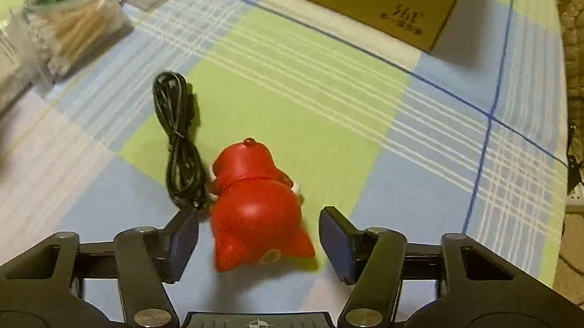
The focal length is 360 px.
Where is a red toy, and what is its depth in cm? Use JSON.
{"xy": [257, 210], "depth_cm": 14.3}
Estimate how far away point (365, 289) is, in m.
0.067
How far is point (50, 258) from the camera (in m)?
0.076
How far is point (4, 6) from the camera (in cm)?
31.3
